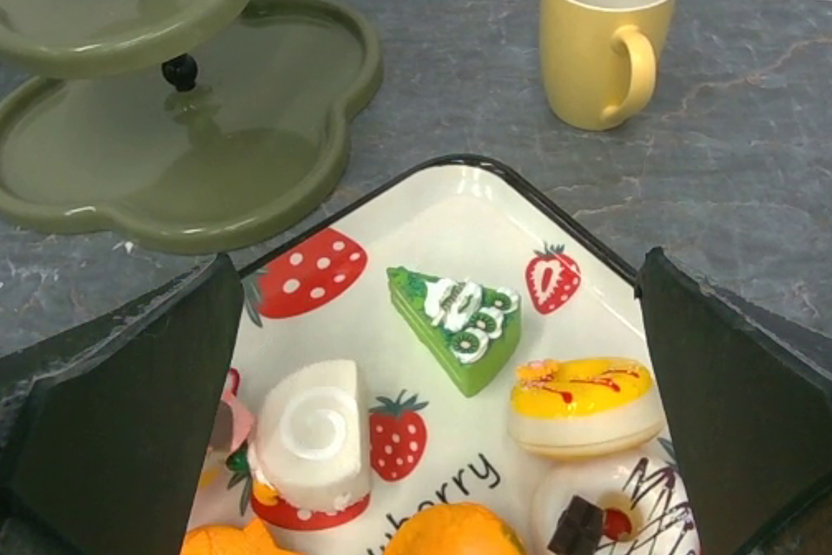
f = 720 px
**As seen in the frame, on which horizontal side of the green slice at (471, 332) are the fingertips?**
Left.

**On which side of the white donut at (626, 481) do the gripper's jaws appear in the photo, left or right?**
Left.

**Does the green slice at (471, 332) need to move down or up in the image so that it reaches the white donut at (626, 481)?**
Down.

